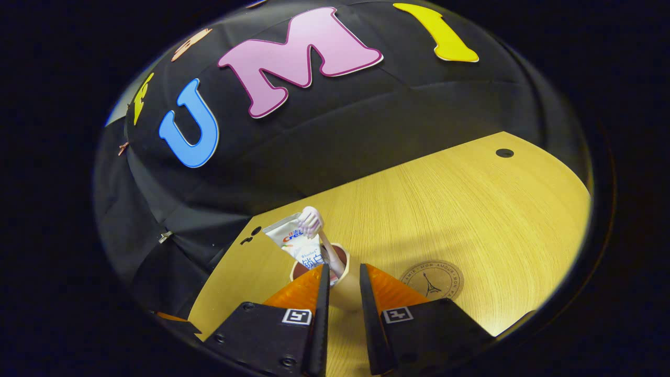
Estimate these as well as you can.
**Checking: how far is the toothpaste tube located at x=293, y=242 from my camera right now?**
The toothpaste tube located at x=293, y=242 appears at a camera distance of 16.0 cm.

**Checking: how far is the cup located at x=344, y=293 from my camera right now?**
The cup located at x=344, y=293 appears at a camera distance of 15.3 cm.

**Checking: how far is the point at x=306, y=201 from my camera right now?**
The point at x=306, y=201 appears at a camera distance of 56.2 cm.

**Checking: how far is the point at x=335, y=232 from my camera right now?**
The point at x=335, y=232 appears at a camera distance of 35.8 cm.

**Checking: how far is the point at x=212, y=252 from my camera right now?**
The point at x=212, y=252 appears at a camera distance of 64.2 cm.

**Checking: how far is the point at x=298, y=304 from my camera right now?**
The point at x=298, y=304 appears at a camera distance of 8.0 cm.

